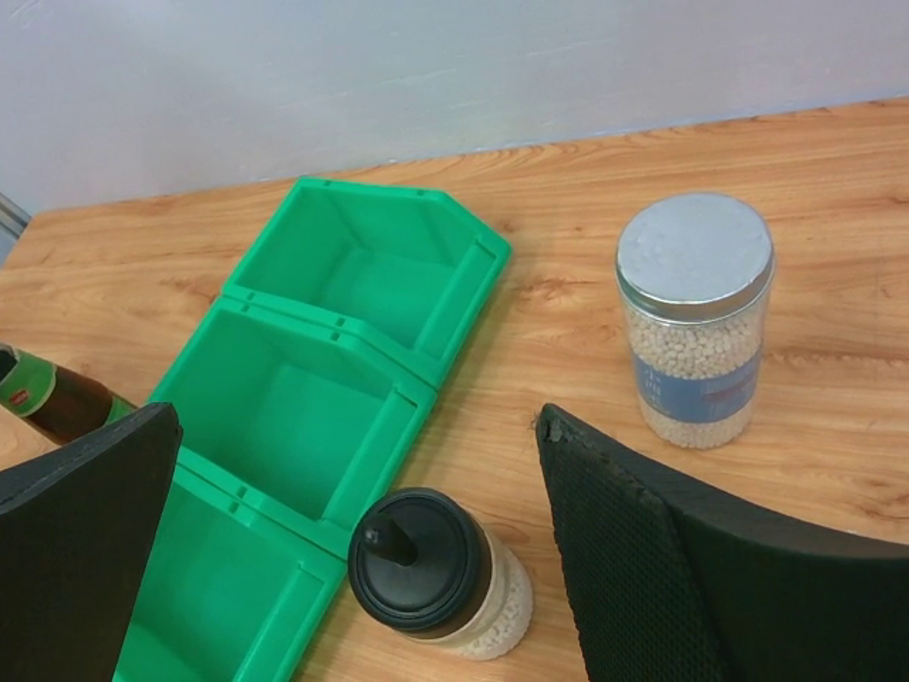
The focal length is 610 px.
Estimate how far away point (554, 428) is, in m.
0.132
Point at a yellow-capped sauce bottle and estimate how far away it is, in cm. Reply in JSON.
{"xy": [51, 397], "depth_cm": 41.6}
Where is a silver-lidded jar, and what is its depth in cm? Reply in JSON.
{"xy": [696, 245], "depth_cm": 24.3}
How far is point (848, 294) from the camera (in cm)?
35.0
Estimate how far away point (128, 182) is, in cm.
73.9
